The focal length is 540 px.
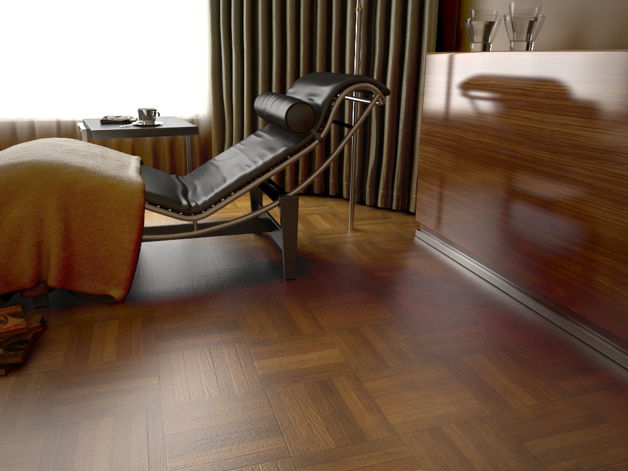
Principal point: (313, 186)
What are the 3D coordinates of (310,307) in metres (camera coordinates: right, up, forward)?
(-0.01, -0.43, 1.91)

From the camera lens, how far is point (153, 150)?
3.66 metres

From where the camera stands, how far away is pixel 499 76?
2.02m

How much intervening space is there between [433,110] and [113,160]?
140cm

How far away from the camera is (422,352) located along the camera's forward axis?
1631 millimetres

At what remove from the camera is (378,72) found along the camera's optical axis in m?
3.06

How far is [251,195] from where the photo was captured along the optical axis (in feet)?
8.75

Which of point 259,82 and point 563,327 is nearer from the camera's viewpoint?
point 563,327

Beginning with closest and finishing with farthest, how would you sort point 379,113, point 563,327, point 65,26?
point 563,327
point 379,113
point 65,26

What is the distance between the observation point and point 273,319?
1818 millimetres

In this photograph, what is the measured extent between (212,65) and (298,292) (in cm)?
204

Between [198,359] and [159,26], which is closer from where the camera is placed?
[198,359]

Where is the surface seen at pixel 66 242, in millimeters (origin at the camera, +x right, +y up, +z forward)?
(-839, -189, 1837)

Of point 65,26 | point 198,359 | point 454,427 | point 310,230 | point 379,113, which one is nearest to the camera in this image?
point 454,427

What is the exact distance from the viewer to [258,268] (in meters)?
2.26

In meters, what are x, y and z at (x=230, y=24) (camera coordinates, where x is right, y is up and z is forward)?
(-0.53, 1.05, 3.49)

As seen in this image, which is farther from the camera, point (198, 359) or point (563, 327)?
point (563, 327)

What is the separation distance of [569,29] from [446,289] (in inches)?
47.3

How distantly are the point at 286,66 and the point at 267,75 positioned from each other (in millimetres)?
133

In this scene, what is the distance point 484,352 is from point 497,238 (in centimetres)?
57

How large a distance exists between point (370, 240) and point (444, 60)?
91 centimetres

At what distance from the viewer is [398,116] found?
10.2 ft

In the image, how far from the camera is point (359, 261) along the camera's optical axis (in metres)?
2.36
